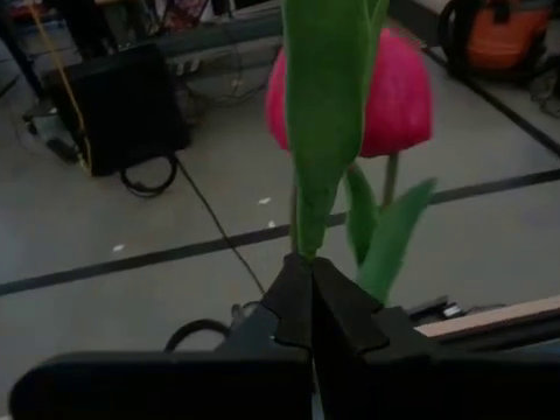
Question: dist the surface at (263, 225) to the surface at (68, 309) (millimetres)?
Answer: 885 millimetres

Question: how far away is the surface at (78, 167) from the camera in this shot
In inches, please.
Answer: 92.1 inches

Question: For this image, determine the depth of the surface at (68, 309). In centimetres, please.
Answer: 153.2 centimetres

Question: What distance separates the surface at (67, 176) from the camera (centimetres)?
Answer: 227.8 centimetres

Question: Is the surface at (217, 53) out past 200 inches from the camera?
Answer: no

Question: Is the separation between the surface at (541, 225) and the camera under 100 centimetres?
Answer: no

